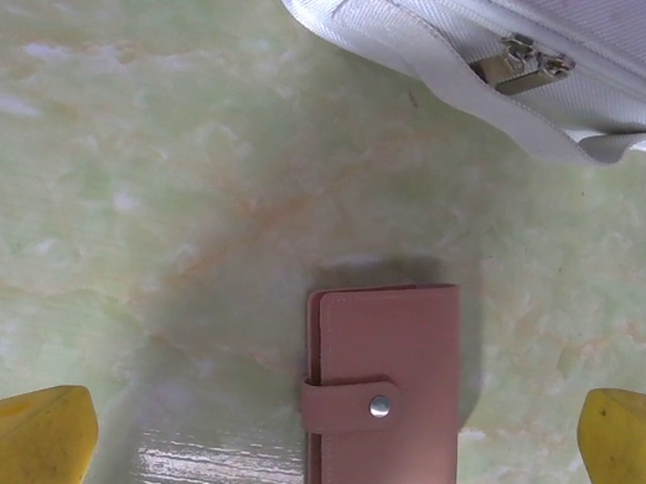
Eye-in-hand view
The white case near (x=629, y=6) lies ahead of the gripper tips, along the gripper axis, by 127 mm.
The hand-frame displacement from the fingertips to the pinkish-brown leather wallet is 21 mm right, 100 mm down and 92 mm forward.
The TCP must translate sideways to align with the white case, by 106 mm right.
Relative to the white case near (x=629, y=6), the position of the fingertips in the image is lower.
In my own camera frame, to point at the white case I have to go up.
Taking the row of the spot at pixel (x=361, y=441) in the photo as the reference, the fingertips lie above it.
